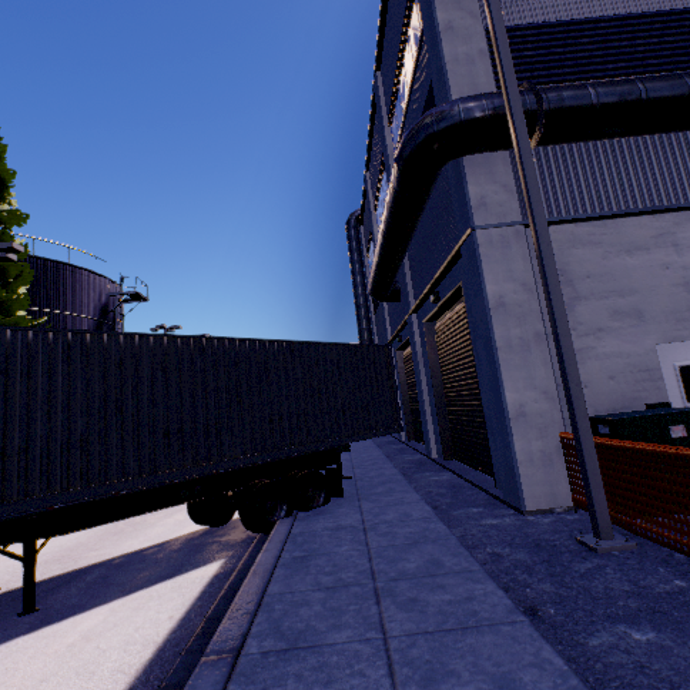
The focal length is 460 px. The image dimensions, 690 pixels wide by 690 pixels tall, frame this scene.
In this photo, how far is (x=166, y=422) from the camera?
24.7ft

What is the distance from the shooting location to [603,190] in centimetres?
880

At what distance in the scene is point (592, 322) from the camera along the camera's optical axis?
846 centimetres

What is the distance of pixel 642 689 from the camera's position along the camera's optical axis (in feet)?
10.9

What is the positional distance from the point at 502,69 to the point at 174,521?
11.6 metres

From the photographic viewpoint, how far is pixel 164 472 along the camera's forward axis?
24.3 feet

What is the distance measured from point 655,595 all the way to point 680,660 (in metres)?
1.16

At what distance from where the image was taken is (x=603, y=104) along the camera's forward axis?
24.5ft

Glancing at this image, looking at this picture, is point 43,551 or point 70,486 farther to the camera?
point 43,551

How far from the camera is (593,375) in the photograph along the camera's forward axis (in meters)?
8.34

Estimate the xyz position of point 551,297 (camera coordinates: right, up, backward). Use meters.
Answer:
(2.90, 0.70, -6.43)

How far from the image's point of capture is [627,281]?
857 cm

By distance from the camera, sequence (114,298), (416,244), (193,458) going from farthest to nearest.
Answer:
(114,298)
(416,244)
(193,458)

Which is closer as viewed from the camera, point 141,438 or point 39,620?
point 39,620

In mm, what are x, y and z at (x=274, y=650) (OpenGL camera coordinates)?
(-603, -2588, -4075)

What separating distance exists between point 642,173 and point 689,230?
1.41 meters

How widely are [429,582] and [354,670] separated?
1733 millimetres

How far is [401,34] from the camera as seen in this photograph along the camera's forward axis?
13.2 m

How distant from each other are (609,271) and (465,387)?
4.87 m

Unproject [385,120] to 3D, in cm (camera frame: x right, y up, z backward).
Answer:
(160, 887, -1737)

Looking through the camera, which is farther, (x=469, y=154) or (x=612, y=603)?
(x=469, y=154)

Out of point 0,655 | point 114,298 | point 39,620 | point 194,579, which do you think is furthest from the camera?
point 114,298

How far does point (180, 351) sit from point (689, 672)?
7322 mm
